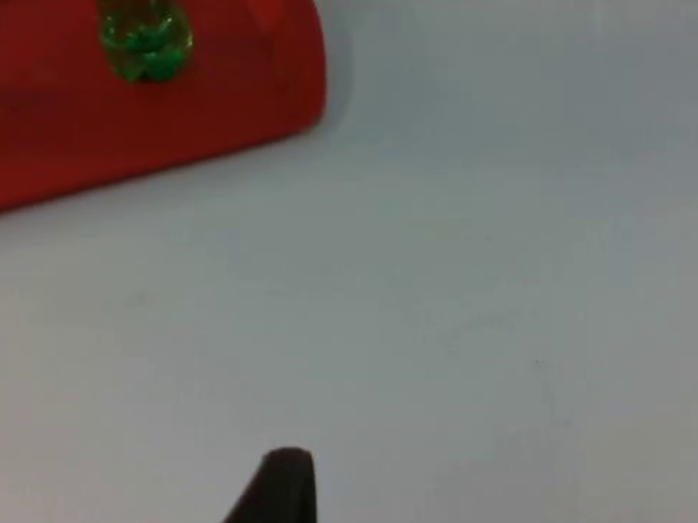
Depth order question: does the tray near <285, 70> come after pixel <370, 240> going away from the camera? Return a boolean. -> True
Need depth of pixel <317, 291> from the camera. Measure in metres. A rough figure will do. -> 0.50
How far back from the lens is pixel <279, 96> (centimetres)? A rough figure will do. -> 60
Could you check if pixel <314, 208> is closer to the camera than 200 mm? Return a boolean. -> False
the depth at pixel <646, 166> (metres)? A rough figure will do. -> 0.55
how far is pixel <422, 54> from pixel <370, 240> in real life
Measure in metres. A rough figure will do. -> 0.18
